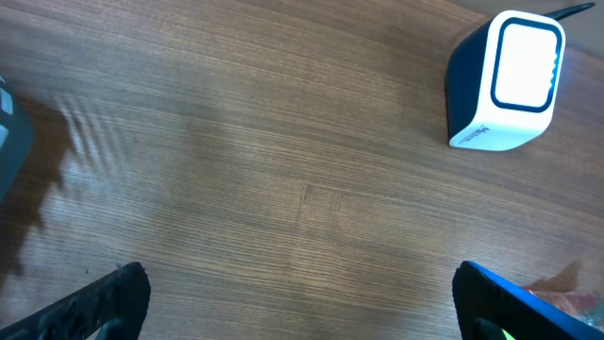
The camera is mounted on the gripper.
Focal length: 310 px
[INFO] deeper object, the surface at x=226, y=302 vs the surface at x=566, y=138: The surface at x=566, y=138.
[INFO] deeper object, the surface at x=98, y=315 vs the surface at x=332, y=227: The surface at x=332, y=227.
[INFO] depth of the surface at x=128, y=159: 27.1 cm.
[INFO] spatial distance the surface at x=226, y=302 to the surface at x=214, y=49: 24.2 cm.
[INFO] the surface at x=98, y=315–the surface at x=332, y=227 distance: 23.9 cm.
[INFO] the surface at x=214, y=49 depth estimate: 30.9 cm.
[INFO] depth of the surface at x=525, y=101: 29.3 cm.
[INFO] point-to-point distance the surface at x=525, y=101–the surface at x=566, y=138: 15.7 cm.
